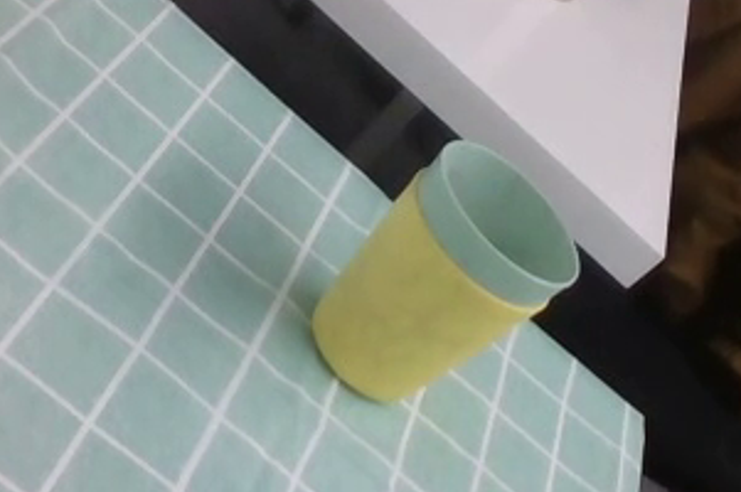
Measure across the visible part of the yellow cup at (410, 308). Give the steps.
Physical size ≈ 6.3 cm
Edges: (357, 254), (462, 361)
Size in pixels = √((462 − 357)² + (361 − 254)²) = 150 px
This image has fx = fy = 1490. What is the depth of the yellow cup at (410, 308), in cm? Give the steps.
Depth = focal length × physical size ÷ size in pixels = 1490 × 6.3 ÷ 150 = 62.6 cm
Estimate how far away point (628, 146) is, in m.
1.064
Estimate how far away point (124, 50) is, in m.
0.689
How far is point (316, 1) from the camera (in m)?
0.939
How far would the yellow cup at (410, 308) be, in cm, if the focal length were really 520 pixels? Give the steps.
Depth = focal length × physical size ÷ size in pixels = 520 × 6.3 ÷ 150 = 21.8 cm
